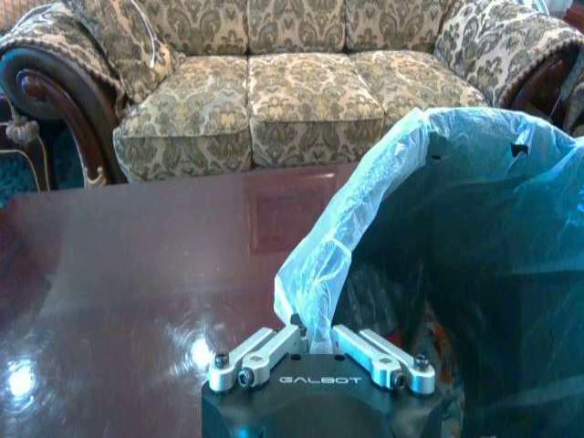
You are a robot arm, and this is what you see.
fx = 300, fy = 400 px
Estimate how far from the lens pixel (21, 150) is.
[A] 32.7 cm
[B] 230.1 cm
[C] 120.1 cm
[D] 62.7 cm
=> [C] 120.1 cm
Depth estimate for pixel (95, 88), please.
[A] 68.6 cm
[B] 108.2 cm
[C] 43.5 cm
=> [B] 108.2 cm
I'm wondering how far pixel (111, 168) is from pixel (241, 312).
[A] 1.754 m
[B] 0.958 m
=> [B] 0.958 m
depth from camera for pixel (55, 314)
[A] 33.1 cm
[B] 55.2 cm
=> [B] 55.2 cm
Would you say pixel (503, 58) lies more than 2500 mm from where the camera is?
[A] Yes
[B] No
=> [B] No
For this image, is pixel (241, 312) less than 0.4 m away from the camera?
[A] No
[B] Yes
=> [A] No
